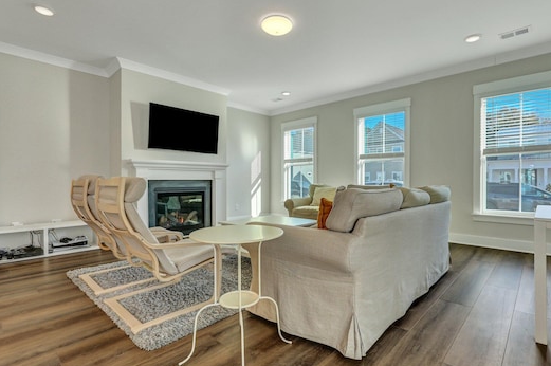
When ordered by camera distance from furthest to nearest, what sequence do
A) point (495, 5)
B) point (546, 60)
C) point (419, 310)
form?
1. point (546, 60)
2. point (495, 5)
3. point (419, 310)

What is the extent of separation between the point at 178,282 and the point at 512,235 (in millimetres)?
4242

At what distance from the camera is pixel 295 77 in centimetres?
461

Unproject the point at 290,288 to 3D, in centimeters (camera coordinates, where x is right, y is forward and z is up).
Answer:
(10, 183, -68)

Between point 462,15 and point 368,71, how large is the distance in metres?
1.60

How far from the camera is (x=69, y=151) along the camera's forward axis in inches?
162

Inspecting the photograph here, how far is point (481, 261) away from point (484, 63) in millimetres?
2718

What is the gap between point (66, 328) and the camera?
196 cm

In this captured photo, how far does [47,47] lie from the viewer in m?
3.64

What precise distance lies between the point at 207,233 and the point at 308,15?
7.96 ft

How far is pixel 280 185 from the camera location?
6683mm

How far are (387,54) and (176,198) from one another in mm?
3809

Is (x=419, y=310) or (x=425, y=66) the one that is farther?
(x=425, y=66)

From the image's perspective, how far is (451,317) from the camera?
198 centimetres

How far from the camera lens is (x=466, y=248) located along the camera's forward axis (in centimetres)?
388

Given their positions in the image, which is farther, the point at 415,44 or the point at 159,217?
the point at 159,217

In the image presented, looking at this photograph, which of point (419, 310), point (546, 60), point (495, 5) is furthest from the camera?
point (546, 60)

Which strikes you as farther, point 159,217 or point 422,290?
point 159,217

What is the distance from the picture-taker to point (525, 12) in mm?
2728

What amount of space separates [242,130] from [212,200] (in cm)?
199

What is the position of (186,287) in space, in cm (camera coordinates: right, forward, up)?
(-81, 261, -95)

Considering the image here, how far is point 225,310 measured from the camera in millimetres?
2161

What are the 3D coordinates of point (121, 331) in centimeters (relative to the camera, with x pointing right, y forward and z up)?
(-101, 189, -98)
